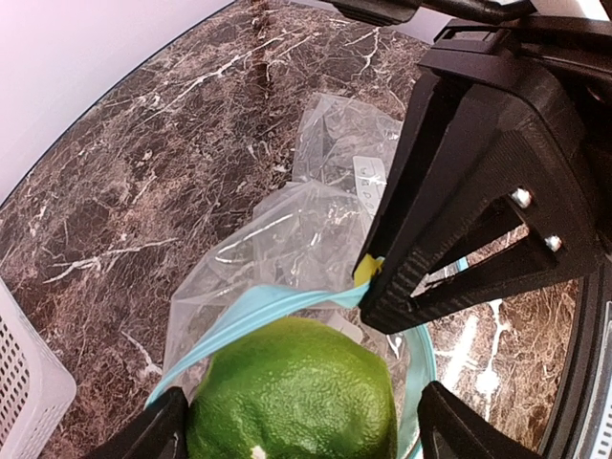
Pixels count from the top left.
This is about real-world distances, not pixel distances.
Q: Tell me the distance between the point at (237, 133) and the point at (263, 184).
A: 8.3 centimeters
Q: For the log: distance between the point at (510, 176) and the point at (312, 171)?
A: 29.3 centimeters
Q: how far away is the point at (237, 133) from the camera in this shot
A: 37.6 centimeters
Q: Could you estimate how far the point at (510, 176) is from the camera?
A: 6.0 centimeters
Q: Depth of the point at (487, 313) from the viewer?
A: 27.7 centimeters
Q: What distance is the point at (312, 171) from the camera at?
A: 34.7 centimeters
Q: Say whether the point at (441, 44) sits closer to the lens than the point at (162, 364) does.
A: yes
